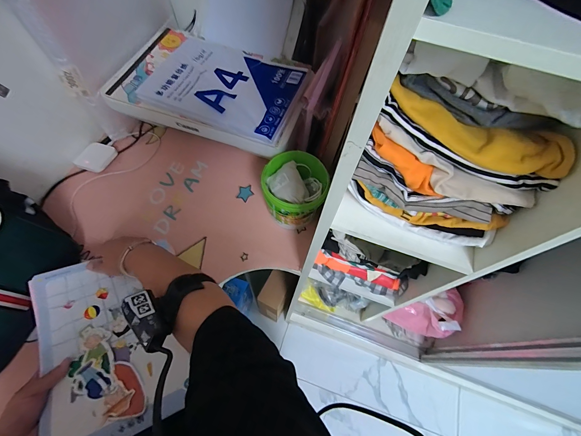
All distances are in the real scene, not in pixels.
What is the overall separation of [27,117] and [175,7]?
525 mm

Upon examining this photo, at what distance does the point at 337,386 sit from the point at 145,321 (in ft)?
3.790

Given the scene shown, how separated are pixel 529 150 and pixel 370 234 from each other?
0.921 ft

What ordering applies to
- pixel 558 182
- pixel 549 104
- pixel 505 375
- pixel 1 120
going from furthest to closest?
pixel 505 375, pixel 1 120, pixel 558 182, pixel 549 104

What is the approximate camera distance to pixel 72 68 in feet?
1.769

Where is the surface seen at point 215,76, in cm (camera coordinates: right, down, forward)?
(-16.1, -30.3, 58.3)

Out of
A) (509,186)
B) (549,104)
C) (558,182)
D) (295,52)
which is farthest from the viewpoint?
(295,52)

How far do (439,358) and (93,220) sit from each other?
48.85 inches

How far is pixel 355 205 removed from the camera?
550mm

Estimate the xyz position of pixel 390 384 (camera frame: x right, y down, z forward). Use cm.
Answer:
(44.2, 73.7, 120.5)

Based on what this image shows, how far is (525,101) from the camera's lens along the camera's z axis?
37.9 cm

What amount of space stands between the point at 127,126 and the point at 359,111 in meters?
0.706

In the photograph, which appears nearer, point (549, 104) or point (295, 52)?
point (549, 104)

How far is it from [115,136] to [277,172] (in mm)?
454

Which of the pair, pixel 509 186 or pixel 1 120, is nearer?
pixel 509 186

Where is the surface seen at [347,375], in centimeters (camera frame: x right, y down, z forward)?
(25.5, 70.8, 122.4)

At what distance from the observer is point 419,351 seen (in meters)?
1.185

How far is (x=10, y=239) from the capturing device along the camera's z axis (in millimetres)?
430

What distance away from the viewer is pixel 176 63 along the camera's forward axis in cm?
58.2

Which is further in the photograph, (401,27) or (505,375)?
(505,375)

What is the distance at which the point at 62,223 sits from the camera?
0.586 m

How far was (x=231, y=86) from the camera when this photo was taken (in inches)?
22.73

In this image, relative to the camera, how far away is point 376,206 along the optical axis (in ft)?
1.771
